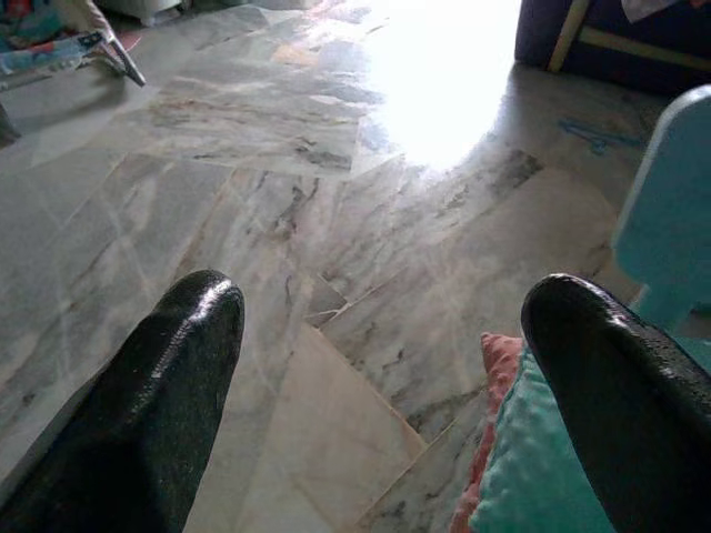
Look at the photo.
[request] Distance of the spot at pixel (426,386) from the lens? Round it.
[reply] About 0.88 meters.
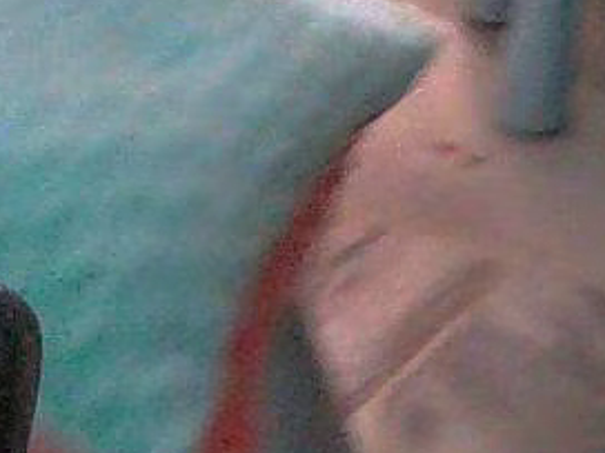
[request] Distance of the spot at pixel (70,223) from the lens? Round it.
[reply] About 0.26 meters.
